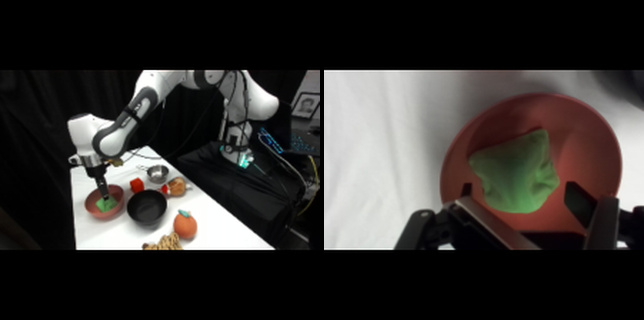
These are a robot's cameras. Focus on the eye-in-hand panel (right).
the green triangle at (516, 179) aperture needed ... 8.9 cm
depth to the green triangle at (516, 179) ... 18.0 cm
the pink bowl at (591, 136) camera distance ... 17.0 cm
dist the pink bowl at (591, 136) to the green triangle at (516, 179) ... 8.5 cm
